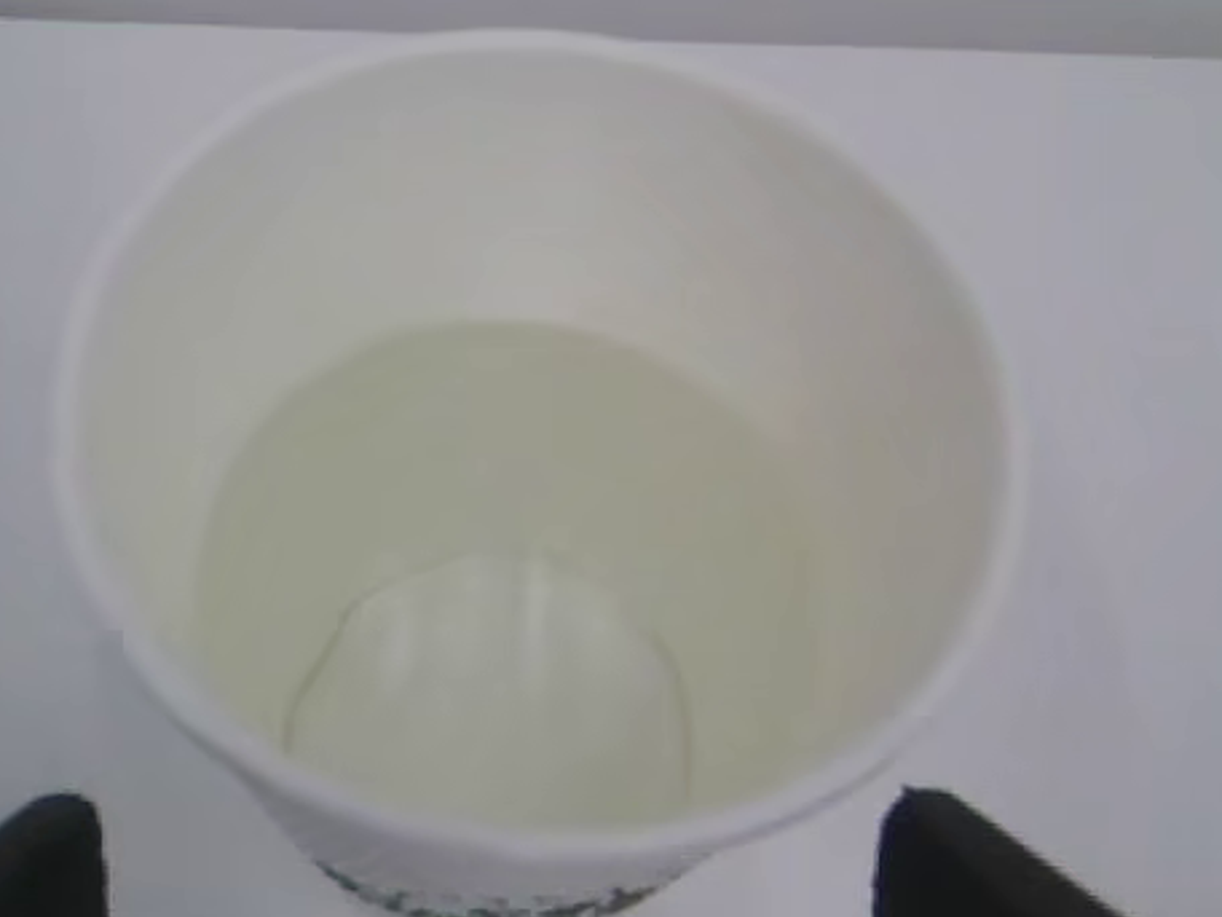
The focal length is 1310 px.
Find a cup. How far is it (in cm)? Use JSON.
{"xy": [481, 639], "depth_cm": 22.9}
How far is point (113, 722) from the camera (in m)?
0.218
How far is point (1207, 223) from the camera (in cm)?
28.2
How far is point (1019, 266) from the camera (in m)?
0.274
